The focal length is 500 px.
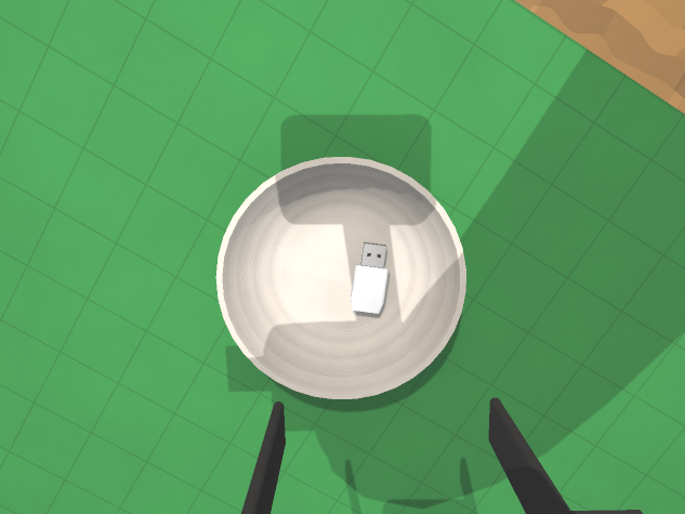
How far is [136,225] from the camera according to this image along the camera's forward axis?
0.891 ft

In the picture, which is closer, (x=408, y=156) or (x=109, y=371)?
(x=408, y=156)

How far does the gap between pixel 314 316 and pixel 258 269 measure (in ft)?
0.134

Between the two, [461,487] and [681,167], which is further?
[461,487]

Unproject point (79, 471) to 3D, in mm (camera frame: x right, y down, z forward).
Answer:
(-159, 129, 302)

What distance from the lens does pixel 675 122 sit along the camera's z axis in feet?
0.844

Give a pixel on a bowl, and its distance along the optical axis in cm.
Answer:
(312, 274), 27.2 cm

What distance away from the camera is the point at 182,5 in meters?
0.249

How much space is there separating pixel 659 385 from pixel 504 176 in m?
0.152

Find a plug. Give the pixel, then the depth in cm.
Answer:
(370,279), 26.4 cm

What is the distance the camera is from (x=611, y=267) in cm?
27.3

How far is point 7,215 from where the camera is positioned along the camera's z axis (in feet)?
0.890

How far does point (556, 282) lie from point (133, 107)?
0.245m

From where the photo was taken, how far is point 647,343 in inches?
11.07

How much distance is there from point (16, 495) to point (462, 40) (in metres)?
0.367

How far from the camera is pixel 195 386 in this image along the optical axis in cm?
29.0

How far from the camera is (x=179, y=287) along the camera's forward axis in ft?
0.912

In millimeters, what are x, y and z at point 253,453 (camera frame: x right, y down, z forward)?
(-53, 117, 298)
